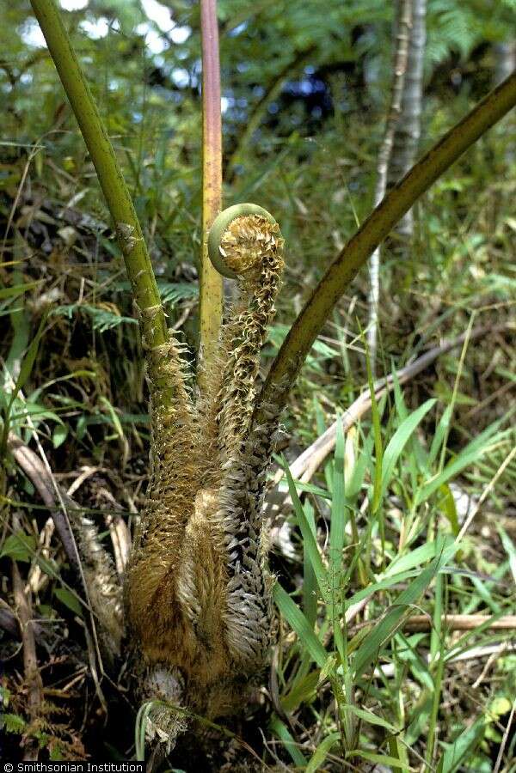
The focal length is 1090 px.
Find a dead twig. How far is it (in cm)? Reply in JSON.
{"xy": [27, 659], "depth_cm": 102.3}
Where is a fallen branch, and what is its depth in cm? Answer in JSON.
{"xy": [78, 548], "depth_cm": 102.4}
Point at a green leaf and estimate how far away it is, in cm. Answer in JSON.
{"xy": [398, 612], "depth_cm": 98.1}
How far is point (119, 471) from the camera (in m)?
1.22
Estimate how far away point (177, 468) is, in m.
0.95
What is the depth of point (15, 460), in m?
1.12
